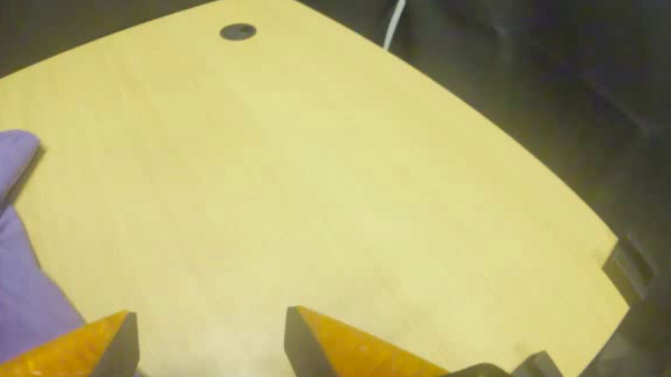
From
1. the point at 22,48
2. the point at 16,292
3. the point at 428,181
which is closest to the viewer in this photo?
the point at 16,292

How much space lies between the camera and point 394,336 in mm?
241

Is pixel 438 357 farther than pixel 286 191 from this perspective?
No

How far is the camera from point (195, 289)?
246mm

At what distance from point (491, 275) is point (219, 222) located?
0.23m

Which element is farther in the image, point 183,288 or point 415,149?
point 415,149

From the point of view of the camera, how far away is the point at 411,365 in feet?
0.36

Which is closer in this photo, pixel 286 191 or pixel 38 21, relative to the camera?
pixel 286 191

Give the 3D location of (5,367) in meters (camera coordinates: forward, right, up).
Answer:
(0.067, -0.089, -0.068)

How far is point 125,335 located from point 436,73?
72.7cm

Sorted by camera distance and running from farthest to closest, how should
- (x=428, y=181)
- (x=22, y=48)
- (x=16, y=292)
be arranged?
(x=22, y=48) > (x=428, y=181) > (x=16, y=292)

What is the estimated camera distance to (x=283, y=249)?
0.28m

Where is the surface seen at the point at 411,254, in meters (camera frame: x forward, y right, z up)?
(0.284, 0.061, -0.057)

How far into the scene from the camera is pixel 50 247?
0.796 feet

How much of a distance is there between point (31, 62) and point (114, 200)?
0.39 metres

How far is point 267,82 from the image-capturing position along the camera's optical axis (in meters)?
0.41

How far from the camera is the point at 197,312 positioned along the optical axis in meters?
0.23

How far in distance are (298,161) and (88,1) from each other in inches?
17.38

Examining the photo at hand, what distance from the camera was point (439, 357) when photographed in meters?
0.23

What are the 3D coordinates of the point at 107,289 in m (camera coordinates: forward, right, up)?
(0.232, -0.162, -0.092)

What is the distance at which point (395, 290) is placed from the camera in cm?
26.3

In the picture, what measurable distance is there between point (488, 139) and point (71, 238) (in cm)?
41.4

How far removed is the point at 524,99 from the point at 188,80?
583 mm
